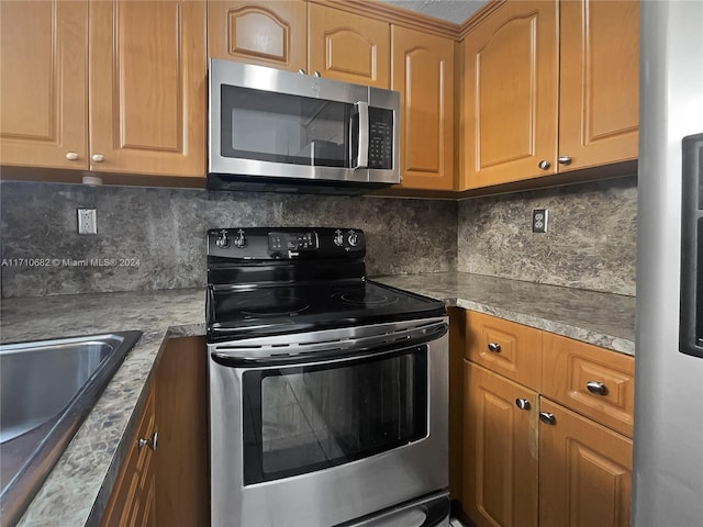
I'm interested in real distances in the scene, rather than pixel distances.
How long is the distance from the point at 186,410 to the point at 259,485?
1.00ft

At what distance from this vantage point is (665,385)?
64 cm

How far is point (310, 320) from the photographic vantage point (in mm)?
1083

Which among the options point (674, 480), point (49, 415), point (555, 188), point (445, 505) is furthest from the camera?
point (555, 188)

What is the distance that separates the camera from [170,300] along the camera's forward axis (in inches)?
53.3

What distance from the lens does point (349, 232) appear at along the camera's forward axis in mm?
1723

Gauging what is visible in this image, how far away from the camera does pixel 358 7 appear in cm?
151

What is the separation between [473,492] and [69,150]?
182 centimetres

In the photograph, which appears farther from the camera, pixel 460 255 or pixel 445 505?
pixel 460 255

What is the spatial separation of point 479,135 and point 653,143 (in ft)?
3.50

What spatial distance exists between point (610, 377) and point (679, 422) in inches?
11.6

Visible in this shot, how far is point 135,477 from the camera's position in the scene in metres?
0.66

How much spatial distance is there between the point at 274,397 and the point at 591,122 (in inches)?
51.6

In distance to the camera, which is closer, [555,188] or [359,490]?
[359,490]

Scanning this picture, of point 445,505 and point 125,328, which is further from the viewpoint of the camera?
point 445,505

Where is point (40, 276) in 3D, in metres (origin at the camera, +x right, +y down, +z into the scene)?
(-1.19, 0.05, 1.40)

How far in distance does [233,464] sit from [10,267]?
1.14 metres

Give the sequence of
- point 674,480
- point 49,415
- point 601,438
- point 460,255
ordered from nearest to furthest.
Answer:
point 674,480, point 49,415, point 601,438, point 460,255

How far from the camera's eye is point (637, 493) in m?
0.70

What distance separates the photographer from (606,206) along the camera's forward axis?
142cm

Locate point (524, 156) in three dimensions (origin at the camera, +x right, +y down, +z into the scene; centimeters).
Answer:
(67, -41, 142)

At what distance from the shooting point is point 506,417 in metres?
1.21

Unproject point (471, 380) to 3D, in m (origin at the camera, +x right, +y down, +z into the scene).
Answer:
(0.45, 0.44, 1.37)
